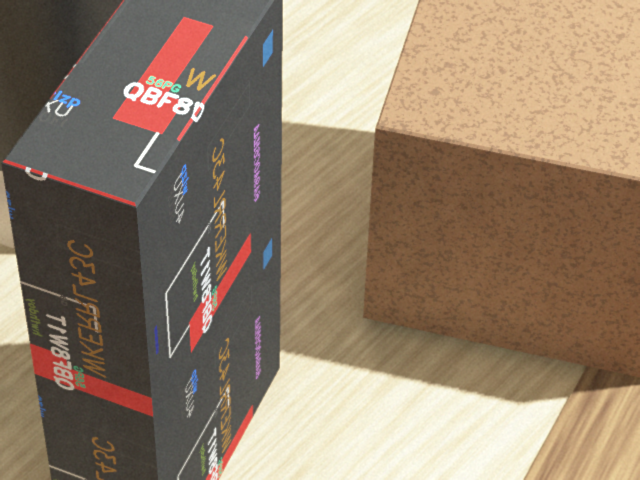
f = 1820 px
> From the camera, how far is the point at (102, 154)? Use a full sentence.
Relative to the camera, the point at (102, 154) sits at a depth of 44.5 centimeters.
> I want to know how far the point at (367, 116) is from the camera. Use a full sentence.
From the lens, the point at (367, 116) is about 69.7 centimeters away.
> How far is the point at (349, 229) from where the picture was taken? Use a full sentence.
From the lens, the point at (349, 229) is about 65.9 centimeters away.
> At what distance from the camera does the point at (561, 6) appear? Use a full sentence.
The camera sees the point at (561, 6) at a depth of 59.6 centimeters.
> Depth to the point at (222, 394), please. Use a full sentence.
Relative to the camera, the point at (222, 394) sits at a depth of 55.8 centimeters.
